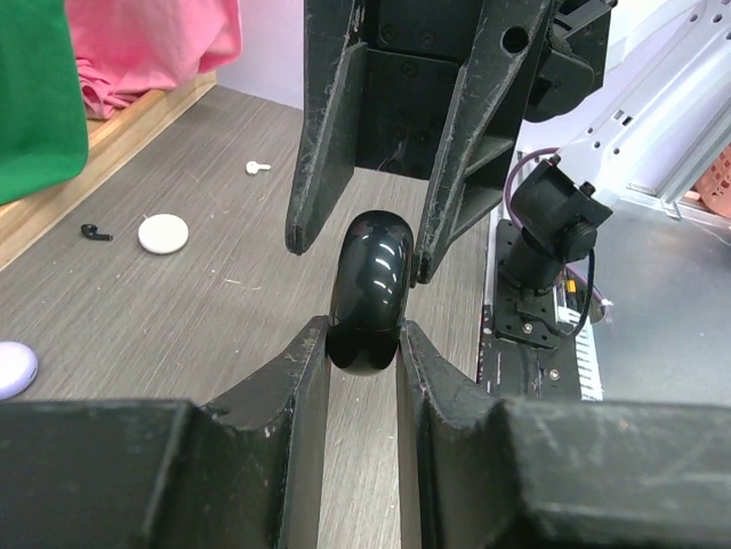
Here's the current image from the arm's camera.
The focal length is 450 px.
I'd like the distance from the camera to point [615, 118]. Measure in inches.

15.7 in or so.

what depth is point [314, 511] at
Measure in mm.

About 107 mm.

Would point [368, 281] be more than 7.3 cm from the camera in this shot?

Yes.

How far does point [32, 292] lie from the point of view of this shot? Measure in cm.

Maybe 41.4 cm.

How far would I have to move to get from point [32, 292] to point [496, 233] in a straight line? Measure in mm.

It's about 523 mm.

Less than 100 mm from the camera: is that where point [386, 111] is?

No.

